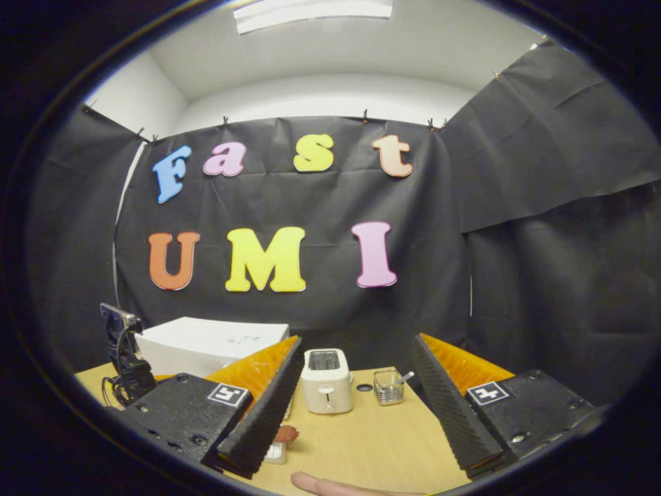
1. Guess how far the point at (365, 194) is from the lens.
About 0.996 meters.
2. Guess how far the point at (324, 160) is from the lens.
About 1.032 meters.
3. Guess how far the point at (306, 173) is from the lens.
About 1.016 meters.
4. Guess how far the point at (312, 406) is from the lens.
About 0.457 meters.
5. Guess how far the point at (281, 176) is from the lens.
About 1.008 meters.
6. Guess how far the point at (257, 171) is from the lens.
About 1.011 meters.
